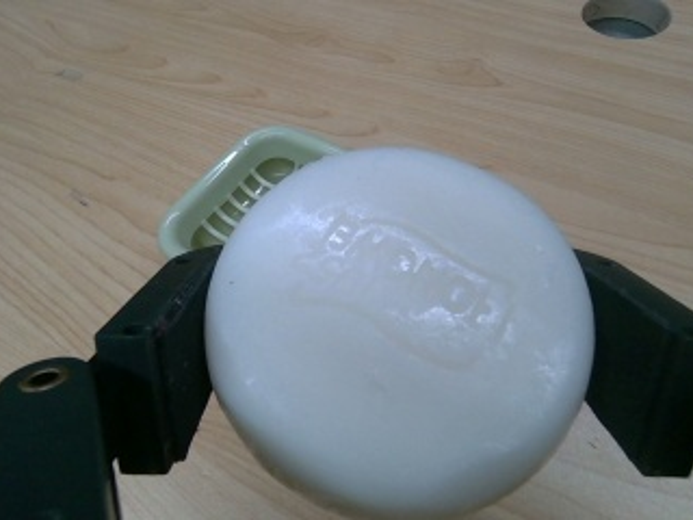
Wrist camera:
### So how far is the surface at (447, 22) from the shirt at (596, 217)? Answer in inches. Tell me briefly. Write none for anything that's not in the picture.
none

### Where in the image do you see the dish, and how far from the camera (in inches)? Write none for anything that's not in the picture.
(241, 189), 8.9 in

